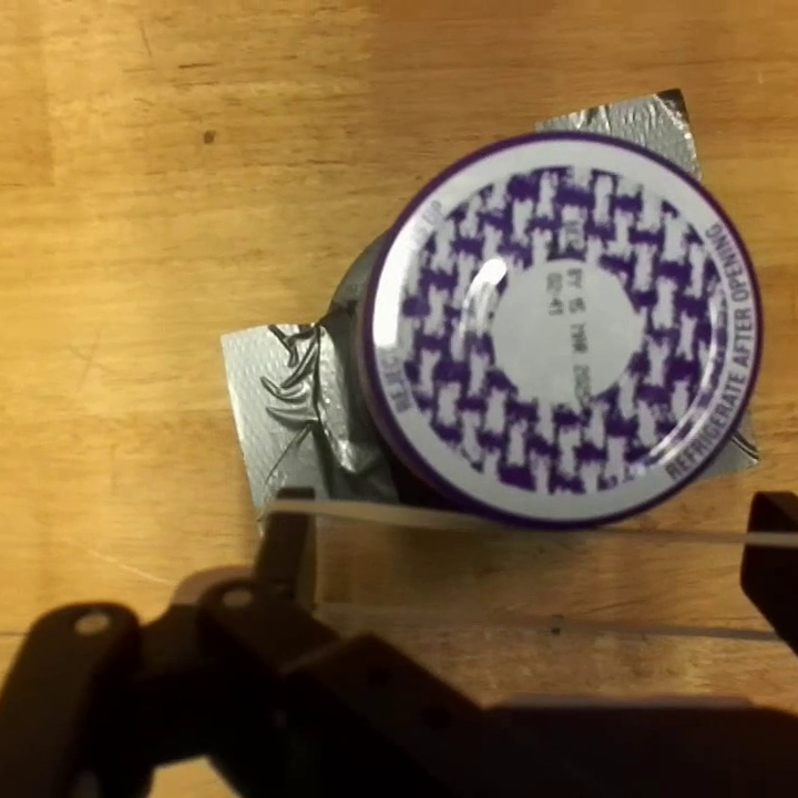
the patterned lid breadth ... 6.4 centimetres.
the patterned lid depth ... 13.3 centimetres.
